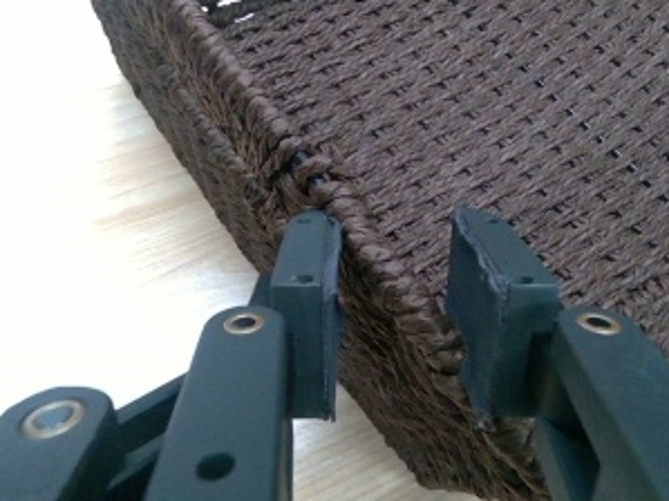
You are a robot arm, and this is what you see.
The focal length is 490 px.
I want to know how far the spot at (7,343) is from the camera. 8.0 in
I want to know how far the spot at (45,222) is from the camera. 8.9 in
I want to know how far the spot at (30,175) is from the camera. 9.3 in
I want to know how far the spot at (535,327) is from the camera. 3.1 in
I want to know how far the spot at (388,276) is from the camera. 4.1 in
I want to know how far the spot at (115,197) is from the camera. 9.1 in
